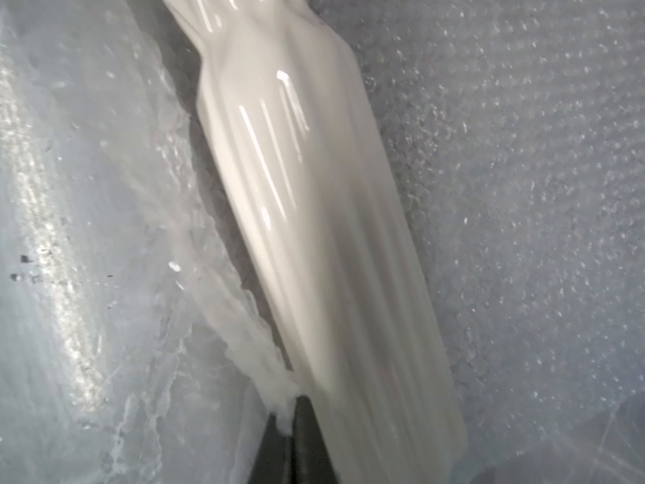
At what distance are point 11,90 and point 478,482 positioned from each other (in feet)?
0.990

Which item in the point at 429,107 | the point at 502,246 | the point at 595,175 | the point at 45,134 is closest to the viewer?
the point at 45,134

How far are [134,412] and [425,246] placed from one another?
16.2 centimetres

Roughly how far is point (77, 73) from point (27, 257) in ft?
0.236

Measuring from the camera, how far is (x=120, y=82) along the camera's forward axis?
0.124 m

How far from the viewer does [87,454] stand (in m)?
0.128

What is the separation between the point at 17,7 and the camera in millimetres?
109

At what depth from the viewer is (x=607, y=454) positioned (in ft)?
0.837

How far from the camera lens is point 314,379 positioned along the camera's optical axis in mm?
108

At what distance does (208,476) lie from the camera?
0.149 meters

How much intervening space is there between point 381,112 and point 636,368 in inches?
9.92

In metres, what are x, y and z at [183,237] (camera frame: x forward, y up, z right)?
(0.138, 0.002, -0.062)

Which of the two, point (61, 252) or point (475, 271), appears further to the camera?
point (475, 271)

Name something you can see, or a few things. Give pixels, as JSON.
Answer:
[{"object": "vase", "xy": [316, 228]}]

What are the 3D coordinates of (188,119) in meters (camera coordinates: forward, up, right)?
(0.136, 0.051, -0.059)

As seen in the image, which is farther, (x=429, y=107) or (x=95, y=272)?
(x=429, y=107)

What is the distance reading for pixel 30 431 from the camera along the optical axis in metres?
0.120

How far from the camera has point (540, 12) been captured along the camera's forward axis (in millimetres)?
208
